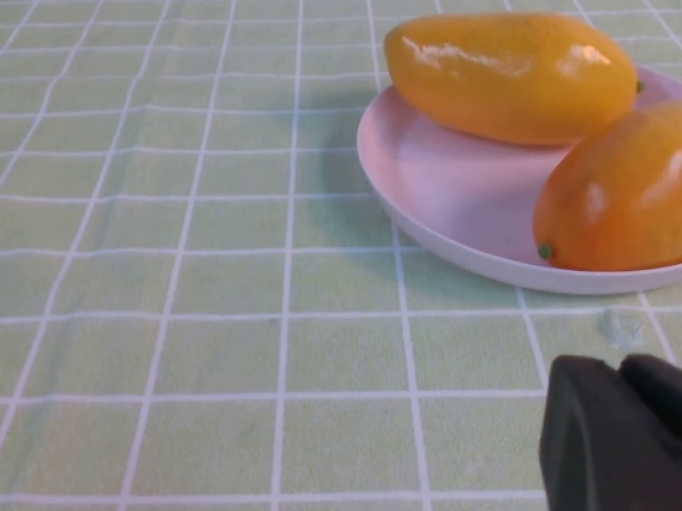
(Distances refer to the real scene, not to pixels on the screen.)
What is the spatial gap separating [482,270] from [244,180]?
0.439 ft

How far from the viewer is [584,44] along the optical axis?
0.34 meters

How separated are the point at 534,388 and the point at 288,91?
0.800ft

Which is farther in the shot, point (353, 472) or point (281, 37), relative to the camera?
point (281, 37)

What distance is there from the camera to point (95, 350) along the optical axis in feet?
0.92

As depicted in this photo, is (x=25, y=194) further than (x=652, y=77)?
No

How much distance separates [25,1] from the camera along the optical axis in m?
0.54

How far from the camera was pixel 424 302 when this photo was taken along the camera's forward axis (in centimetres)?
29.6

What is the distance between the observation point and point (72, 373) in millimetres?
272

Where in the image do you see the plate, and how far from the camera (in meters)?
(441, 187), 0.353 meters

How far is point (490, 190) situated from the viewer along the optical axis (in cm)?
35.1

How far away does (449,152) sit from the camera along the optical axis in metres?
0.37

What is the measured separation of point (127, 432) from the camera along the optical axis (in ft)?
0.82

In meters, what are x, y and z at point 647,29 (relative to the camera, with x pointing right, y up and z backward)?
(0.202, 0.149, -0.486)

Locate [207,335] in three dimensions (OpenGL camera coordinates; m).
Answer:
(-0.053, -0.032, -0.285)

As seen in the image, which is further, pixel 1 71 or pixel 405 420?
pixel 1 71

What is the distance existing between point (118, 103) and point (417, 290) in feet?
0.75

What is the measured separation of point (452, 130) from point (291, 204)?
0.10 meters
